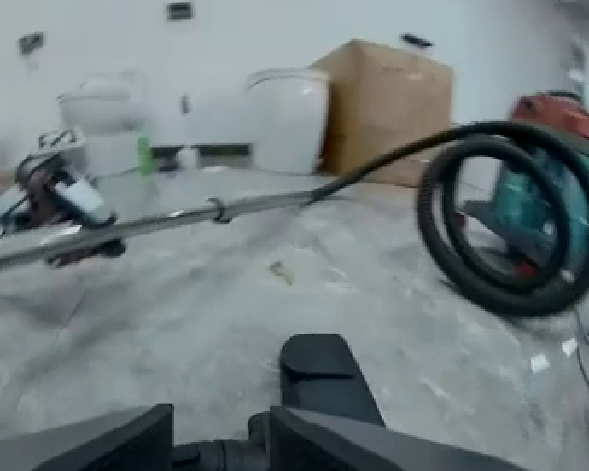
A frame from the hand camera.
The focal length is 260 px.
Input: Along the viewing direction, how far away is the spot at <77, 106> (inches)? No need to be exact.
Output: Depth: 33 in.
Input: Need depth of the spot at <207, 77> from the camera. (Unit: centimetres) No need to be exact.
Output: About 165 cm from the camera.
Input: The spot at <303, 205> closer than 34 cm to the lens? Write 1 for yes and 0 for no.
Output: 0
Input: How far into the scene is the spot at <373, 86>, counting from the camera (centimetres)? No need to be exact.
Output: Looks like 114 cm.
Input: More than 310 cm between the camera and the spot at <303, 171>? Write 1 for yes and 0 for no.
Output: 0
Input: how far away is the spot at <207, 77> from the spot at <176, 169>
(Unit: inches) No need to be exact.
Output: Looks like 34 in.
